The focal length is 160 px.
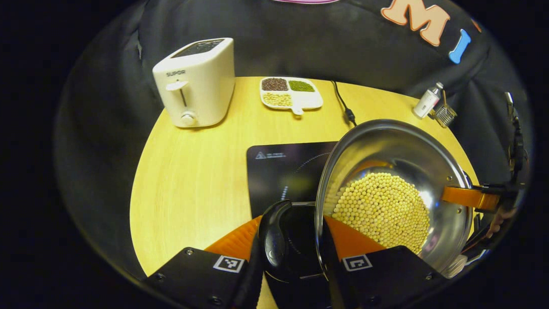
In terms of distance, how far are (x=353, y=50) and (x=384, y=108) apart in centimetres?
24.1

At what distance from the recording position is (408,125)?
0.474 ft

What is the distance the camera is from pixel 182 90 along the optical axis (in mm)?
217

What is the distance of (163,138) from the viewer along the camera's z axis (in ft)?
0.926

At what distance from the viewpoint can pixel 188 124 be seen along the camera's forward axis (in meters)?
0.280

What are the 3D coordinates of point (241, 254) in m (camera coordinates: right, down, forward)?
(-0.022, 0.068, 0.079)

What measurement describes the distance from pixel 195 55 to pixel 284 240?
297 mm

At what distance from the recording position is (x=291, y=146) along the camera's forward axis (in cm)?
27.6

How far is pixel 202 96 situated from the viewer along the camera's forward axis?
0.241 metres

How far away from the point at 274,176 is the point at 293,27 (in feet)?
1.467

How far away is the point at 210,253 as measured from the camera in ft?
0.230

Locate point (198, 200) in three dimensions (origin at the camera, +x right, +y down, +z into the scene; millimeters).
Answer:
(-120, 81, 222)

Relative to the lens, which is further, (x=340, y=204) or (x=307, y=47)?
(x=307, y=47)

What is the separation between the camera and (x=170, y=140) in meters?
0.281

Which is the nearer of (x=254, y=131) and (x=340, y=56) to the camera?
(x=254, y=131)

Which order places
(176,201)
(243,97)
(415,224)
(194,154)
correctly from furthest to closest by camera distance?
1. (243,97)
2. (194,154)
3. (176,201)
4. (415,224)

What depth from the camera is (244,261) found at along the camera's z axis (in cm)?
6.9

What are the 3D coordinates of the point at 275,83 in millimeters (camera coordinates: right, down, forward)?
(-2, -215, 394)

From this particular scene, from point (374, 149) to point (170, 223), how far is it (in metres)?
0.319

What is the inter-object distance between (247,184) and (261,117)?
0.167 m

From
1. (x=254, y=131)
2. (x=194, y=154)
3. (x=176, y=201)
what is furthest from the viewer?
(x=254, y=131)

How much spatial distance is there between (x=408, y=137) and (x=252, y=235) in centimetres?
21.2

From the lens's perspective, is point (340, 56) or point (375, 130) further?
point (340, 56)
